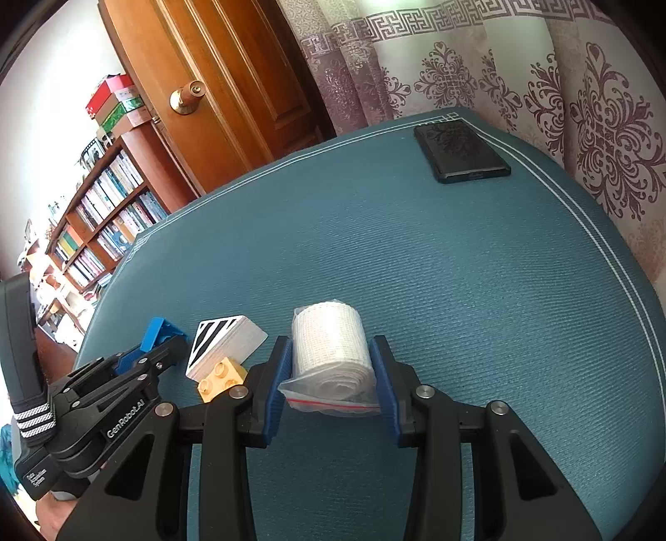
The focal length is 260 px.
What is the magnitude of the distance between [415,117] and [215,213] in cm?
35.9

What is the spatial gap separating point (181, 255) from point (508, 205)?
0.383 m

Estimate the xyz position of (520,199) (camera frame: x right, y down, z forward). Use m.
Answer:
(0.157, -0.064, 0.158)

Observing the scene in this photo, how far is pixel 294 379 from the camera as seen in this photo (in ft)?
0.321

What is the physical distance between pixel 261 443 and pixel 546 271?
172mm

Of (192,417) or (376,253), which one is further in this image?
(376,253)

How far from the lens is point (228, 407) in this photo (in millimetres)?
68

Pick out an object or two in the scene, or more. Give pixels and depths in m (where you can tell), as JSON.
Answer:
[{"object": "clear bag", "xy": [331, 354]}, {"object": "striped wedge", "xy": [225, 341], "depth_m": 0.148}, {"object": "orange brick", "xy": [221, 377], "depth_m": 0.135}, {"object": "black patterned case", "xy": [462, 154], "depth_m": 0.214}]

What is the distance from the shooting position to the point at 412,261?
6.47 inches

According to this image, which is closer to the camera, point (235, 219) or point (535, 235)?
point (535, 235)

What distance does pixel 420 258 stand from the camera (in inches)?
6.43

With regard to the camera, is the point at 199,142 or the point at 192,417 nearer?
the point at 192,417

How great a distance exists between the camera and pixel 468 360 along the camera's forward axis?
0.110 meters

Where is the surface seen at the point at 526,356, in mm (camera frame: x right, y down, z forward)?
(100, 39, 95)

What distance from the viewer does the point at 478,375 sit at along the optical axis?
0.103 metres

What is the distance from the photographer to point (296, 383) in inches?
3.82

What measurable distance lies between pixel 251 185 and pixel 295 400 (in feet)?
1.207

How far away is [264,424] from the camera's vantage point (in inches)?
2.60
